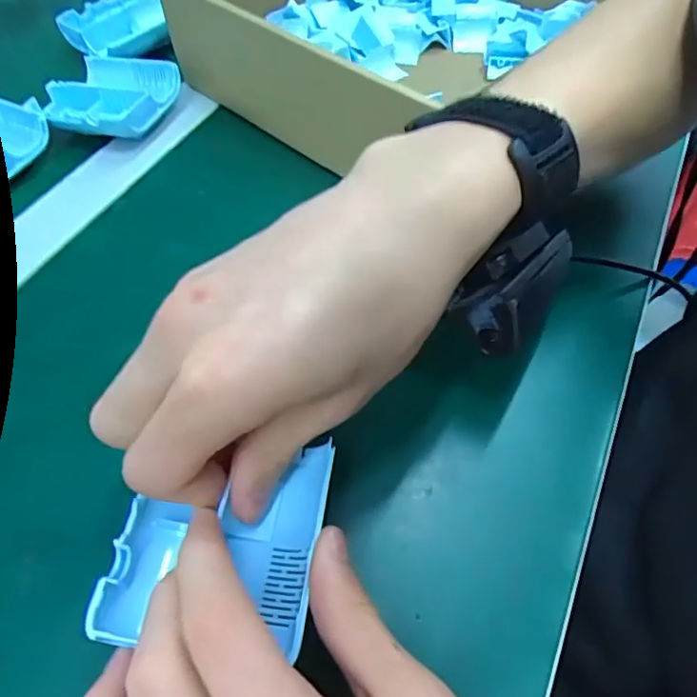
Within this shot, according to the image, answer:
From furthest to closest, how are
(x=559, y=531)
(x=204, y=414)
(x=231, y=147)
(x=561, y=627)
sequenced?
(x=231, y=147) > (x=559, y=531) > (x=561, y=627) > (x=204, y=414)

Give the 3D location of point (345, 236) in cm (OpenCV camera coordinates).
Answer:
(-0.1, -3.4, 16.9)

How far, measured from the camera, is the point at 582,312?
0.29m

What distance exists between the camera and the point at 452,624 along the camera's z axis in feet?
0.68

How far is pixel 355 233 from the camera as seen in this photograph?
16.9 cm

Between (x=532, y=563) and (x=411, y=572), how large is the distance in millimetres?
48

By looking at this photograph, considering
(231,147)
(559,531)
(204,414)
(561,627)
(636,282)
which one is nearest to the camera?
(204,414)

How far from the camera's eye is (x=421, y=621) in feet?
0.68

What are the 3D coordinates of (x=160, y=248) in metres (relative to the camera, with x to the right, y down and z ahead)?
(-0.107, -0.057, 0.321)

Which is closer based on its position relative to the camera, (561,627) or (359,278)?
(359,278)

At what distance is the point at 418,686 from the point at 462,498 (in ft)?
0.28

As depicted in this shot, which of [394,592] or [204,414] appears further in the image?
[394,592]

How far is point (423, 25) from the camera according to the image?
16.49 inches

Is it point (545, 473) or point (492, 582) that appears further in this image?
point (545, 473)

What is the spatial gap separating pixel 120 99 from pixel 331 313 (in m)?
0.29

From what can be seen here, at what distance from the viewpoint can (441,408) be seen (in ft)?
0.82

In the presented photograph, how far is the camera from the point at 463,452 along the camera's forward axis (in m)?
0.25

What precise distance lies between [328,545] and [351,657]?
0.04 meters

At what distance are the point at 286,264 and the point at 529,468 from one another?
5.70 inches

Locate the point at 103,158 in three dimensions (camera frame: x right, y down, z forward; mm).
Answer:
(-156, -121, 357)

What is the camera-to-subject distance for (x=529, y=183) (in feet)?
0.64

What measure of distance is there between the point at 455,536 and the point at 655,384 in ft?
0.37

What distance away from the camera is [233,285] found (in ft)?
0.55
